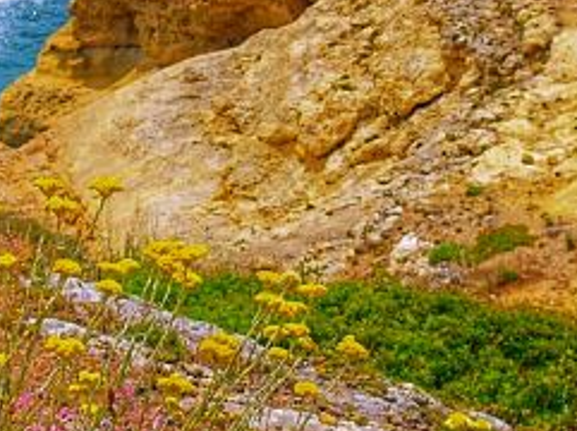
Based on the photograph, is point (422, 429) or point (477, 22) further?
point (477, 22)

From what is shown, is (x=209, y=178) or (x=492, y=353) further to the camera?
(x=209, y=178)

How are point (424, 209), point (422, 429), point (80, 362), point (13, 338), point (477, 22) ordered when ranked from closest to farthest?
point (13, 338)
point (80, 362)
point (422, 429)
point (424, 209)
point (477, 22)

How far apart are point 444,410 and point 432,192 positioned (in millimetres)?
10743

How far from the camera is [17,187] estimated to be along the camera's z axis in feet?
102

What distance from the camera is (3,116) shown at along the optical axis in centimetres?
3627

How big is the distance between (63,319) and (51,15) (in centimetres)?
3714

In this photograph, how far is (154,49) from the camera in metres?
35.8

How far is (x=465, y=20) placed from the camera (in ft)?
90.2

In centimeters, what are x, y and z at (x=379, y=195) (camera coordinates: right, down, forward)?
(118, -27, 2392)

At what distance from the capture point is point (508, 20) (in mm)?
26917

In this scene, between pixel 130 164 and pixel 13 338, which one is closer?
pixel 13 338

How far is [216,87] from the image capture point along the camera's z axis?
31.1 m

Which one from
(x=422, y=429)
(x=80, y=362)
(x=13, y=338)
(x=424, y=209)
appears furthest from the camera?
(x=424, y=209)

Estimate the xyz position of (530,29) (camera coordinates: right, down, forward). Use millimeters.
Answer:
(3475, -2675, 26498)

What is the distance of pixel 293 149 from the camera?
28.2 meters

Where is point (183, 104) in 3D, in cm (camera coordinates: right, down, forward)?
(-180, -191, 3109)

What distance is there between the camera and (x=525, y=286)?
1949 centimetres

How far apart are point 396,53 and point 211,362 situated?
16.9 metres

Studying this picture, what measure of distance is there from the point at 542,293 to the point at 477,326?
3955 mm

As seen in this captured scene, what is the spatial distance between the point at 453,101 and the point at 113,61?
1235 cm

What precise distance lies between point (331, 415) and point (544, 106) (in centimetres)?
1500

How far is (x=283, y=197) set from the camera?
2720cm
